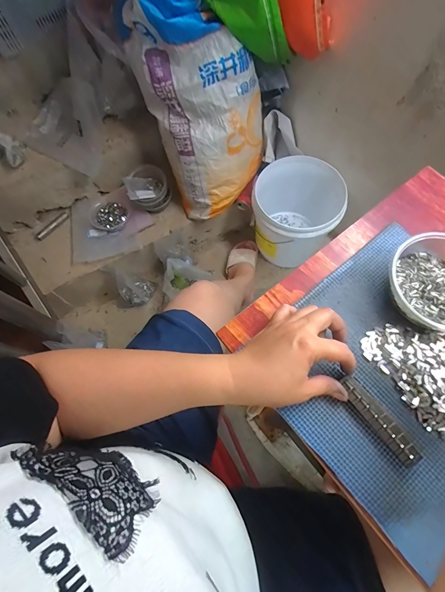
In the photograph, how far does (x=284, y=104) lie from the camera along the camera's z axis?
39.36 inches

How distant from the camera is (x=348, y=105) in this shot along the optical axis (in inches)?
31.21

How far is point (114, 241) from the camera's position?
3.279 ft

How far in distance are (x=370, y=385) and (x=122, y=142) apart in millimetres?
1009

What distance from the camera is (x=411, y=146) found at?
2.208 ft

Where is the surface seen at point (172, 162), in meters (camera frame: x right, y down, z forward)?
(-0.146, -0.393, 0.905)

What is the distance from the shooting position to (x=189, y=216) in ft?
3.28

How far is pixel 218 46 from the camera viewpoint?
69.0cm

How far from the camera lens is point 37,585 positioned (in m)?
0.16

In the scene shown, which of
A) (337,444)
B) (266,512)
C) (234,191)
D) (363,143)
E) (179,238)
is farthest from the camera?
(179,238)

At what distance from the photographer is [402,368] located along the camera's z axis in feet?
1.09

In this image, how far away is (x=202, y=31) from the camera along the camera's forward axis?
661 mm

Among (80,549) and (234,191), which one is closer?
(80,549)

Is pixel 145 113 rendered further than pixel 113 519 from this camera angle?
Yes

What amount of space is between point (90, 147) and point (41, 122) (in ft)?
0.88

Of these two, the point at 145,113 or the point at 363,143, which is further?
the point at 145,113

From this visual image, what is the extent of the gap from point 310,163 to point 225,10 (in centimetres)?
48.1

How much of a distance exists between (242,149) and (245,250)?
33.6 cm

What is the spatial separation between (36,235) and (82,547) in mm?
1061

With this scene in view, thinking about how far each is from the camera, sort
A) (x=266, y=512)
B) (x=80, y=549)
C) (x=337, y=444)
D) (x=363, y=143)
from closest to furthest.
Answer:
(x=80, y=549)
(x=337, y=444)
(x=266, y=512)
(x=363, y=143)

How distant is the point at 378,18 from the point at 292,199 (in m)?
0.53

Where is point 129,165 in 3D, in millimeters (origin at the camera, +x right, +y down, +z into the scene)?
(-314, -440, 1033)

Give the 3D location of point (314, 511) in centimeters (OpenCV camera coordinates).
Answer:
(13.4, 31.5, 44.9)
